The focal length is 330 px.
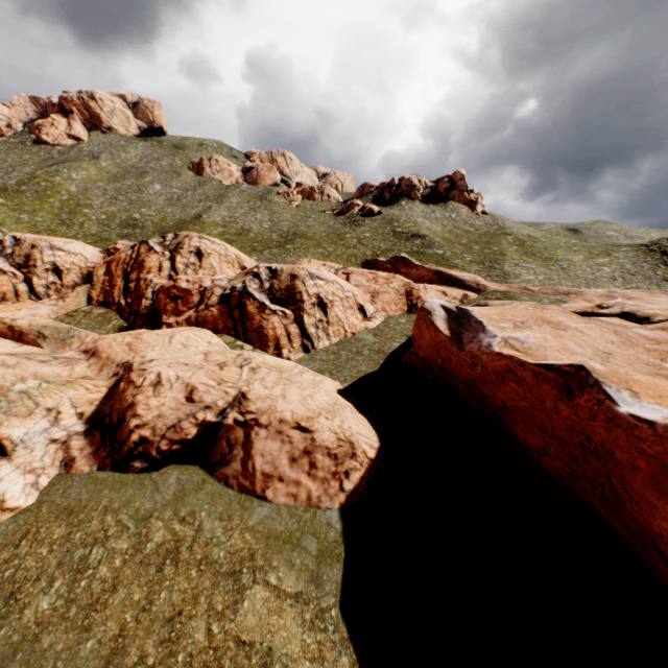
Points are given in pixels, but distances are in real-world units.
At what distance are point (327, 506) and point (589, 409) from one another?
35.0 ft

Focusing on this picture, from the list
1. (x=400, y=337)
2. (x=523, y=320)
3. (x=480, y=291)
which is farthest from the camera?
(x=480, y=291)

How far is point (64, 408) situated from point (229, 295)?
13389 mm

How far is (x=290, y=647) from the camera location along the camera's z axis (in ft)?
33.8

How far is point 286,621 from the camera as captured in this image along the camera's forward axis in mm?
10922

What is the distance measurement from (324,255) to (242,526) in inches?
1641

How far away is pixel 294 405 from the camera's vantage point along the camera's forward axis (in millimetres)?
17234

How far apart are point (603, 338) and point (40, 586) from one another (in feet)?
83.9

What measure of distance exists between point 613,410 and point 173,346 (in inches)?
924

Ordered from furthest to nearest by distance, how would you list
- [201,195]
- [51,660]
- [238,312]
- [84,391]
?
[201,195], [238,312], [84,391], [51,660]

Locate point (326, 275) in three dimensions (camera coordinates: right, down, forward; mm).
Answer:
(-711, -5358, 30344)

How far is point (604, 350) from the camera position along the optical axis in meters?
15.3

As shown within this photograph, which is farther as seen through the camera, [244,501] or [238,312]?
[238,312]

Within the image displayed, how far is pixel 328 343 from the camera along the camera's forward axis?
28266mm

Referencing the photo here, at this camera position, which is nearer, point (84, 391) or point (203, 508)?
point (203, 508)

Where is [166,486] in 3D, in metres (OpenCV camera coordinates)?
(-7.74, 7.07, 15.44)

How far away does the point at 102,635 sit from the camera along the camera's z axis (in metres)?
10.7

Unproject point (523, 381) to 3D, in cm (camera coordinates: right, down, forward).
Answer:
(782, 196, 1379)

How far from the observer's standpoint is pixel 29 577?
12125 mm

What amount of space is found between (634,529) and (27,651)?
19.9 meters

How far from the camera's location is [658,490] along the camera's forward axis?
29.5 feet

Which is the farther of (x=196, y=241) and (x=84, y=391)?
(x=196, y=241)

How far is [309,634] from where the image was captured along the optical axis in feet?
34.8
